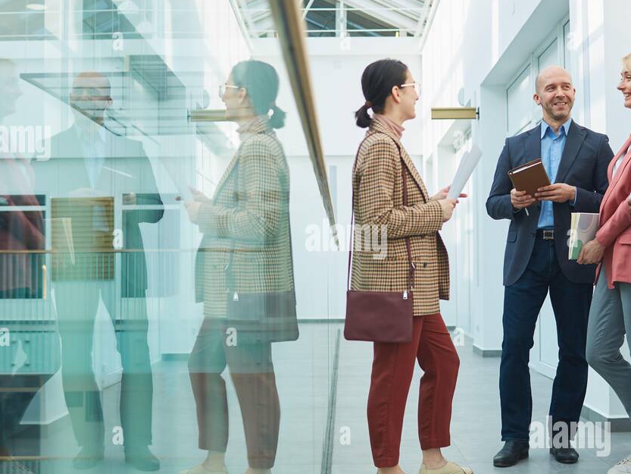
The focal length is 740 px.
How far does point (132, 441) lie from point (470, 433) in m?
3.05

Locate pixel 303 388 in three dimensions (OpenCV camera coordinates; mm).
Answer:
(-37, 465, 2266)

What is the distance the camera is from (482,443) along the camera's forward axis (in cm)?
360

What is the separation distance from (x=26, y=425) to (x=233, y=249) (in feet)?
1.65

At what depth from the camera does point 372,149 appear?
271 centimetres

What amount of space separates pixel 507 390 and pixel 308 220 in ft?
4.70

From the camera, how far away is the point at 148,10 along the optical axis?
1.50 metres

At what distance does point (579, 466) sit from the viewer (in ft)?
10.1

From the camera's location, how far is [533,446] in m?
3.57

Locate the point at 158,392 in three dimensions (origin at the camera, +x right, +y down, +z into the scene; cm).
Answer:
(-25, 24, 117)

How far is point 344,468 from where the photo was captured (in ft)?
10.3

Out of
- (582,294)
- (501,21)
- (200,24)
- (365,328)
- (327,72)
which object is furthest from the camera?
(327,72)

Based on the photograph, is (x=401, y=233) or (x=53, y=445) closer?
(x=53, y=445)

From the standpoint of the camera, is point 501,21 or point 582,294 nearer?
point 582,294

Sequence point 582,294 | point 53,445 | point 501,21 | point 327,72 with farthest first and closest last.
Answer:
point 327,72
point 501,21
point 582,294
point 53,445

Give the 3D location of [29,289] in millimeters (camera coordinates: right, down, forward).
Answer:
(-416, 77, 1099)

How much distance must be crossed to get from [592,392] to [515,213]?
149 cm

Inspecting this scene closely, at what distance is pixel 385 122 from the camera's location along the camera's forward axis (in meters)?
2.80

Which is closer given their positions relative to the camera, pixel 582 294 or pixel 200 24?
pixel 200 24

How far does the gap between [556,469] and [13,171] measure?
264cm

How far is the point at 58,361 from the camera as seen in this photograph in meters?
1.13

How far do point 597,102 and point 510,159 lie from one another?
3.40ft

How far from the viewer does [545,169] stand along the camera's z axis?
10.2 feet
